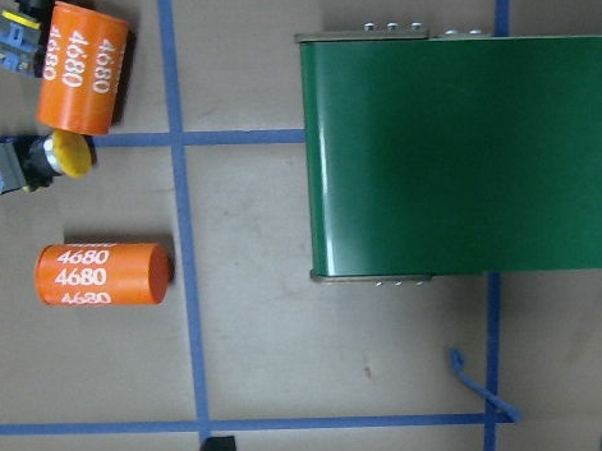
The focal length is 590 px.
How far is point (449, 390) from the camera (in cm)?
49.4
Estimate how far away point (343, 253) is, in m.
0.389
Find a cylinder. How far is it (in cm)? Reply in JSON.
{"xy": [106, 272], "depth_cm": 41.9}
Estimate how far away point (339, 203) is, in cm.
38.2
